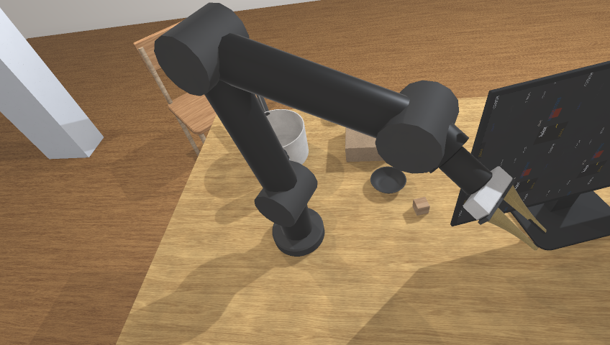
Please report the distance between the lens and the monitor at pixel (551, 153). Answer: approx. 25.6 inches
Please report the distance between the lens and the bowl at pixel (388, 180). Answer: approx. 39.4 inches
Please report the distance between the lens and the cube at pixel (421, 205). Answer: approx. 35.0 inches
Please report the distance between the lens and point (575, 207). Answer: approx. 33.1 inches
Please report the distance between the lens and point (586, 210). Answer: approx. 32.7 inches
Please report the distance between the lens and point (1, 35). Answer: approx. 77.5 inches
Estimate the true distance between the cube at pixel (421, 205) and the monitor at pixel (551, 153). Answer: approx. 12.6 inches
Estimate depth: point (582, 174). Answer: approx. 28.5 inches
